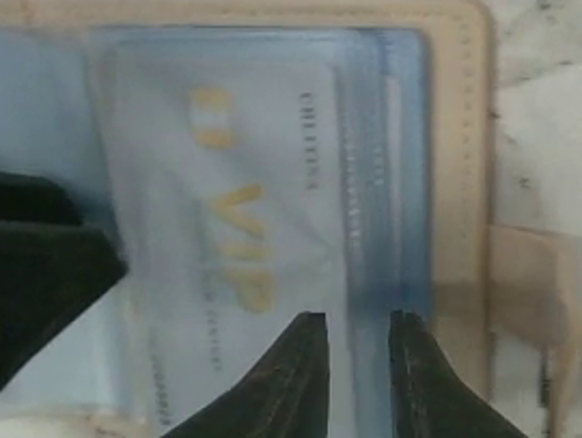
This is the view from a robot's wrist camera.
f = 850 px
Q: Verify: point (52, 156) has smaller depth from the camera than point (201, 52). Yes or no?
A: no
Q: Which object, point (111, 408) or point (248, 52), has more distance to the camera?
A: point (111, 408)
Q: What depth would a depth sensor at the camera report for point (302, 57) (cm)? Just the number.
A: 16.3
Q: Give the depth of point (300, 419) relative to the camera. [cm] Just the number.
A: 10.2
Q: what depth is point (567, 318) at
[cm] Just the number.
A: 15.4
